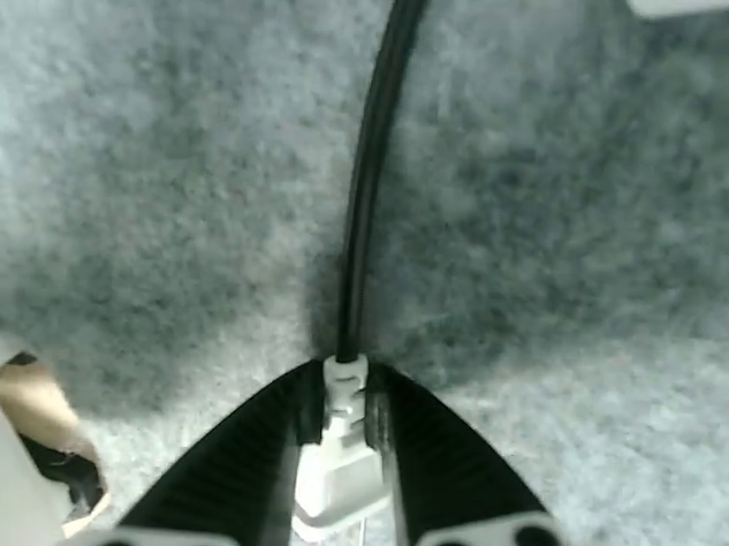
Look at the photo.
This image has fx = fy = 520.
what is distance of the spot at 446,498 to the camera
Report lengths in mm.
83 mm or so.
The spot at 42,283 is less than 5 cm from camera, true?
no
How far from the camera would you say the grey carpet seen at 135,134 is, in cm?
The depth is 9.8 cm.
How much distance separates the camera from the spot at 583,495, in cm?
About 12.3 cm.
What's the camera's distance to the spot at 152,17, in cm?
8.9 cm from the camera.
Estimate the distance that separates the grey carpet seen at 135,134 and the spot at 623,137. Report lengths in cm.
Straight line: 8.7 cm.
